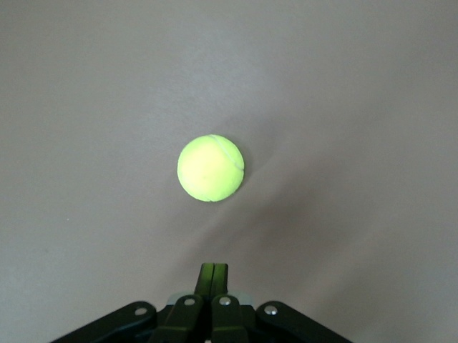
To fit around the yellow-green tennis ball, the fingers should spread 2.5 in.
The camera sees the yellow-green tennis ball at a depth of 10.0 in.
